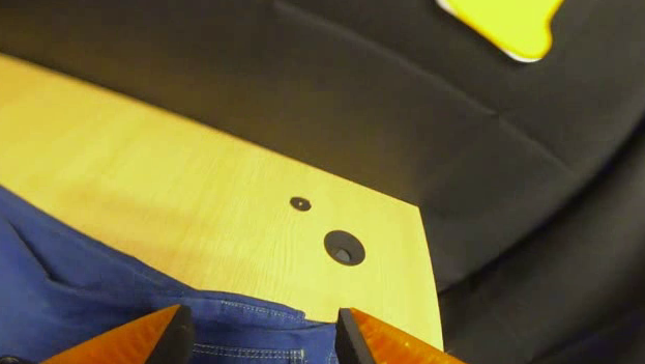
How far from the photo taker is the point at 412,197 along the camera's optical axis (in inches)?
20.15

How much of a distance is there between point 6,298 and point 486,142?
0.551m

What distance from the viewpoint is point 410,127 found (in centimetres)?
40.0

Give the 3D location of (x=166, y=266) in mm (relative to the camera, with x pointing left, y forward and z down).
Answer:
(136, 262, 86)

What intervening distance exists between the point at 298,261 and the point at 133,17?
0.363 meters

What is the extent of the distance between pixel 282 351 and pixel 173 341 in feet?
0.533

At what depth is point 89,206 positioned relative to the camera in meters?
0.265

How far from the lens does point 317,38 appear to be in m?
0.311

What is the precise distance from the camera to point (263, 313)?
249 millimetres

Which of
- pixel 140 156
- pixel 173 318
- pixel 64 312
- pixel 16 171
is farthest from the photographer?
pixel 140 156

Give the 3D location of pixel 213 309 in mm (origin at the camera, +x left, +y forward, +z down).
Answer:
(82, 234, 116)

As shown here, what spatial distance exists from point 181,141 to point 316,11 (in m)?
0.253

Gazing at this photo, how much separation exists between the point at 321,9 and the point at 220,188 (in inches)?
9.82

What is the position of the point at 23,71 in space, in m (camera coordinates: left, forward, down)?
(0.494, 0.356, -0.215)

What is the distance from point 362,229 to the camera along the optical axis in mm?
429

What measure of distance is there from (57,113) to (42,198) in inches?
6.92

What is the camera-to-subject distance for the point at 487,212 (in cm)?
51.4

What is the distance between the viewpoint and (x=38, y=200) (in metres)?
0.236

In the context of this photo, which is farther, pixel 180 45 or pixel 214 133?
pixel 214 133

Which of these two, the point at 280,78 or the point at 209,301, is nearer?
the point at 209,301

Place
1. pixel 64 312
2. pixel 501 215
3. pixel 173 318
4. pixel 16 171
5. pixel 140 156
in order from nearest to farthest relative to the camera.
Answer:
pixel 173 318 → pixel 64 312 → pixel 16 171 → pixel 140 156 → pixel 501 215

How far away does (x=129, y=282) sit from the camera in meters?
0.223

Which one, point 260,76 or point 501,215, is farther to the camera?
point 501,215
